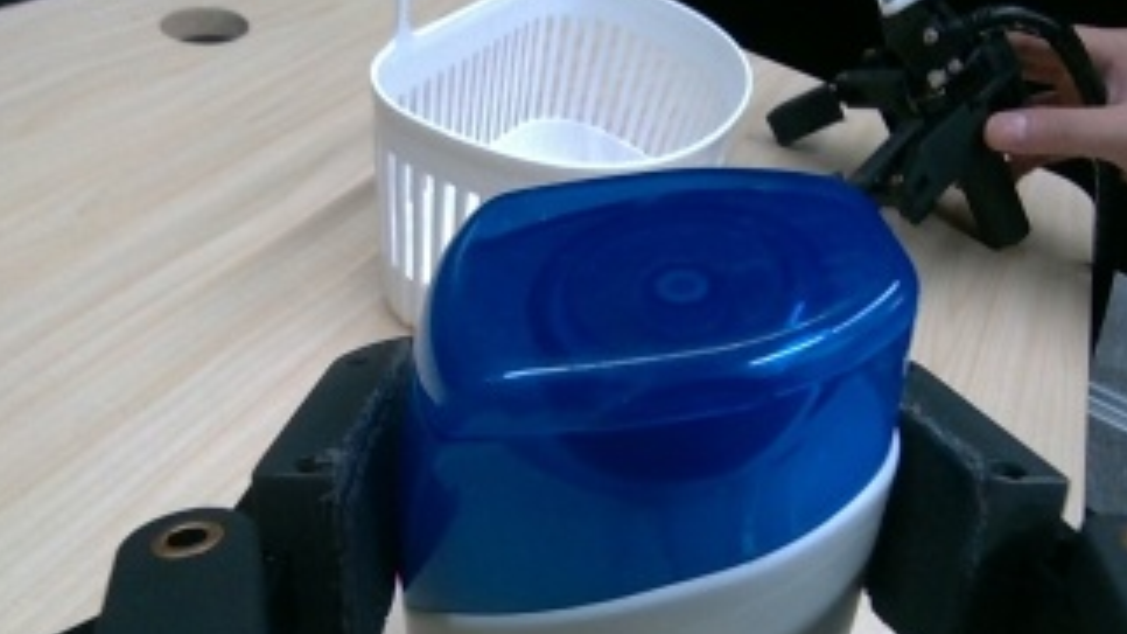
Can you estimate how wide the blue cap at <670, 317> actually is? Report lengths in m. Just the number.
0.05

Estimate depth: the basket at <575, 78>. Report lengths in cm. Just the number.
35

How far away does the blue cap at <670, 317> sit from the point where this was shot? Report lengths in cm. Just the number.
7

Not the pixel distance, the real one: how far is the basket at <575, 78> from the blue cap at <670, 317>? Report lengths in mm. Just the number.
308

